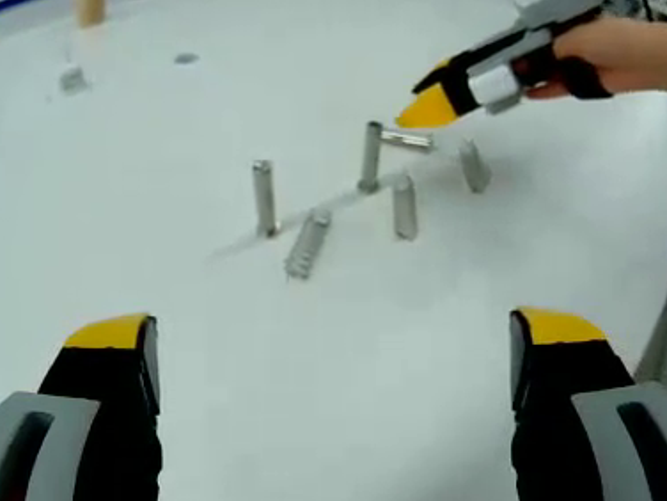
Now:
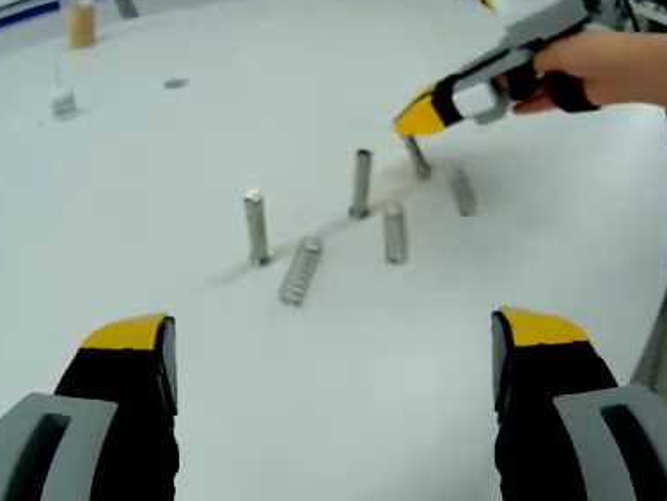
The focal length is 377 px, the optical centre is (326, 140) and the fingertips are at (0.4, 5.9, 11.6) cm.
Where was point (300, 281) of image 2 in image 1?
[307, 254]
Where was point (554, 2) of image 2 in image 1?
out of view
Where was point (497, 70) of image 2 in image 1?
[515, 52]
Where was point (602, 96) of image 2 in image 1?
[617, 84]
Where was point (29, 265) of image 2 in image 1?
[31, 239]
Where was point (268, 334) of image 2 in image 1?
[273, 308]
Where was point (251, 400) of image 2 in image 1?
[253, 375]
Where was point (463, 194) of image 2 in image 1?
[475, 170]
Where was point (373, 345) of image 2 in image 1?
[380, 322]
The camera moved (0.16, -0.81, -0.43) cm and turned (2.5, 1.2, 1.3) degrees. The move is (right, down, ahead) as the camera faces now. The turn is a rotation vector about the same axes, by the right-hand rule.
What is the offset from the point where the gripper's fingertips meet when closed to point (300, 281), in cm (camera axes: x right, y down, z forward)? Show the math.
In image 1: (307, 254)
Lens distortion: small
With the camera's turn undone = (307, 254) rotated by (-2.5, -1.2, -1.3) degrees = (302, 273)
Parallax in y = 273 − 281 = -8 px, too small to triangulate
Estimated depth ≈ 23.5 cm
Right of the camera ≈ -1.7 cm
Down from the camera ≈ 9.2 cm
From the fingertips = (right, down, depth) − fingertips = (-1.7, 9.2, 23.5) − (0.4, 5.9, 11.6) = (-2.1, 3.3, 11.9) cm
Between the fingers? no
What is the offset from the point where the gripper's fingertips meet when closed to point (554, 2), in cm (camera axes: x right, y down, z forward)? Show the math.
In image 1: out of view, so can't triangulate
Estimated depth ≈ 20.6 cm
Right of the camera ≈ 15.2 cm
Down from the camera ≈ -9.2 cm
From the fingertips = (right, down, depth) − fingertips = (15.2, -9.2, 20.6) − (0.4, 5.9, 11.6) = (14.8, -15.1, 9.0) cm
Between the fingers? no
